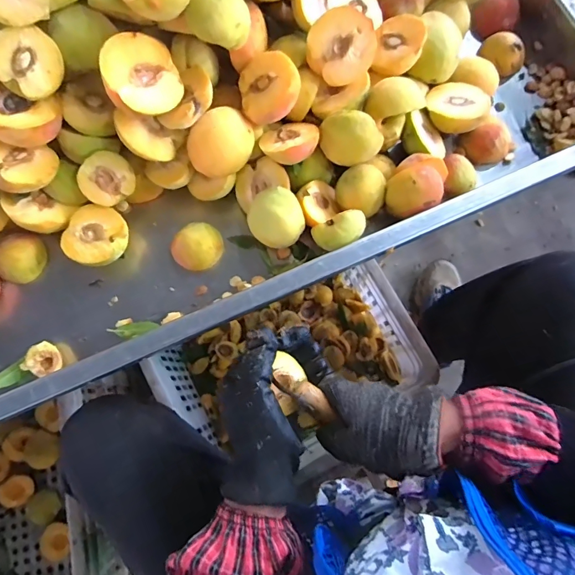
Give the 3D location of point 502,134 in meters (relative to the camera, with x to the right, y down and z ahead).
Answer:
(0.252, -0.180, 0.471)

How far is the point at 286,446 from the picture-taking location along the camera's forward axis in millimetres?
322

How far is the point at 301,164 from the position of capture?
0.438m

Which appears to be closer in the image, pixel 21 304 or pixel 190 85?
pixel 190 85

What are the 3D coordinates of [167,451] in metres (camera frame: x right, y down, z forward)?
(-0.118, 0.160, 0.391)

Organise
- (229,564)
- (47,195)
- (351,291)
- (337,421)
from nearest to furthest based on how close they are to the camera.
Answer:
(229,564) < (337,421) < (47,195) < (351,291)

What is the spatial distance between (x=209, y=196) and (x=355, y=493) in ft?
1.153

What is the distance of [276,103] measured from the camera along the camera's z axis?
39.6 cm

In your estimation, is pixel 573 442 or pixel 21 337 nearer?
pixel 573 442

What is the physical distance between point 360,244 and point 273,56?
207 millimetres

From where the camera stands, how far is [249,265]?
0.453 m

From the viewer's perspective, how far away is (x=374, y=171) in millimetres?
427

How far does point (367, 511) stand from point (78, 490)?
27.4 centimetres

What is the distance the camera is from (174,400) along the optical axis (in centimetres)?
56.3

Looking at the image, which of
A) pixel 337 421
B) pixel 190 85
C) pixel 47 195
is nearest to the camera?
pixel 337 421

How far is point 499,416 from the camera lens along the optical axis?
0.290 meters

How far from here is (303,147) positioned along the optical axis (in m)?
0.402

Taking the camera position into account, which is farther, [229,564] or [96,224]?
[96,224]

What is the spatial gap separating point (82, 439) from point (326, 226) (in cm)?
30.4

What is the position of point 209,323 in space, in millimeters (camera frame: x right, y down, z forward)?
(-77, 36, 396)

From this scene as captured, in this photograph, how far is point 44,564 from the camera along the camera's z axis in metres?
0.734

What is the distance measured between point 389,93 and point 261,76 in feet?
0.432

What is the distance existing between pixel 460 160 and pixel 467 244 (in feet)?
1.519
